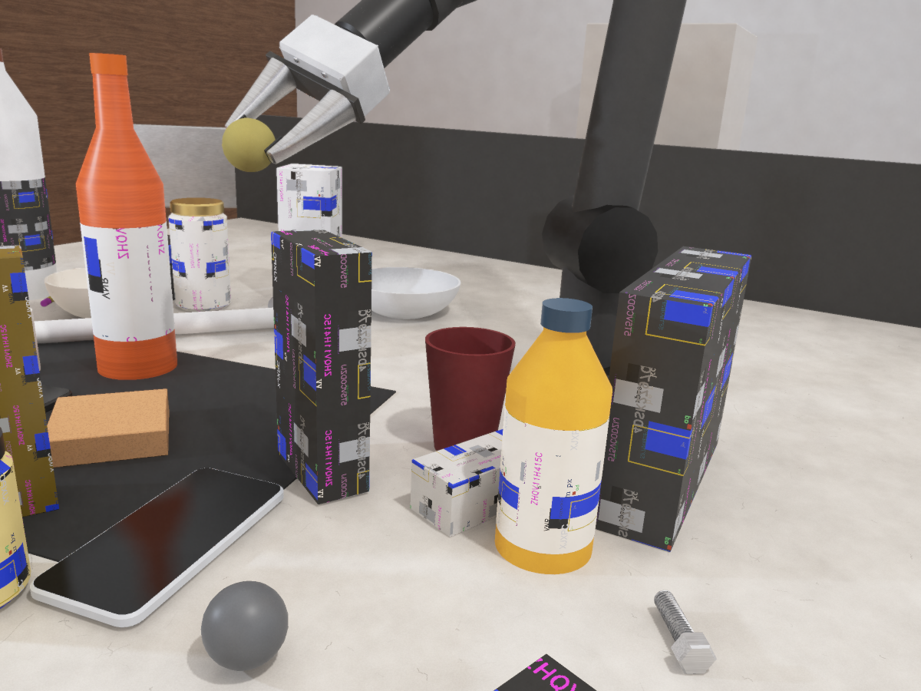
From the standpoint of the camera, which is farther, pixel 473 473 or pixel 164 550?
pixel 473 473

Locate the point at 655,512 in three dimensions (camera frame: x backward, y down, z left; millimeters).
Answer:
(-485, 111, -130)

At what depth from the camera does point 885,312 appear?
1072 mm

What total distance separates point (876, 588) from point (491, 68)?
341.1cm

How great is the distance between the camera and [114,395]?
626mm

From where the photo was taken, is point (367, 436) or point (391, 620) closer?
point (391, 620)

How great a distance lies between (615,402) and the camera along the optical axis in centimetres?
47.8

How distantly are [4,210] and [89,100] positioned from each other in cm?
250.9

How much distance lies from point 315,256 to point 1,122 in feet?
2.20

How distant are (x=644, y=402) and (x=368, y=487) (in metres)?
0.21

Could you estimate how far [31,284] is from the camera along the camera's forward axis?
959 mm

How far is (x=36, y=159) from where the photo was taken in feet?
3.07

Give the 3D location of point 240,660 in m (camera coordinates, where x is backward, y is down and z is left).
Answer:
(-0.353, 0.153, 0.107)

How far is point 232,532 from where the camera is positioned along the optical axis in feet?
1.54

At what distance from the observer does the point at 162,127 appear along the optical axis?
2.48 meters

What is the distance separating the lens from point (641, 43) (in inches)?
24.78

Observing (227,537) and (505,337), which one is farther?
(505,337)
